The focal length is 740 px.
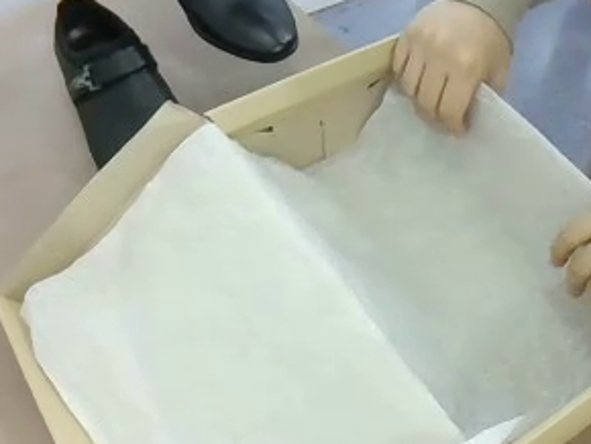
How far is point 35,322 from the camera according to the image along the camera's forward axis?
20.70 inches

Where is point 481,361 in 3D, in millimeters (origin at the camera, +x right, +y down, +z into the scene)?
(131, 97, 504)

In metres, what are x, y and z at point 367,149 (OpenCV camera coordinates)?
(0.058, -0.059, 0.597)

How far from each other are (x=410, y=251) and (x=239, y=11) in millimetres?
227

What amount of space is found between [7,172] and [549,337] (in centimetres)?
53.5

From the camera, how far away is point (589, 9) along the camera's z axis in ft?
6.69

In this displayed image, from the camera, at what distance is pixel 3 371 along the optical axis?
57.2cm

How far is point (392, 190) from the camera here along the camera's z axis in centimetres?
57.7

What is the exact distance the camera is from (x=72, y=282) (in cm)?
51.9

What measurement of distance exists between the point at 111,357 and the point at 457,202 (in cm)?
27.6

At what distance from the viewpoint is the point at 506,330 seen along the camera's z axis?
50.6 centimetres

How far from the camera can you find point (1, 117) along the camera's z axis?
0.77 meters

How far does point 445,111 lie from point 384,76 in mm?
75

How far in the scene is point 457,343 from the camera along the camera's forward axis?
0.52m

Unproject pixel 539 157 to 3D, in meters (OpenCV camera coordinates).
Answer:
(0.169, -0.047, 0.498)

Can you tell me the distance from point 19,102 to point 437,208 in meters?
0.48

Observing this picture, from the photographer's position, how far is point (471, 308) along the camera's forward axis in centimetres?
52.2

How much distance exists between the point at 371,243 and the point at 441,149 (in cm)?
9.0
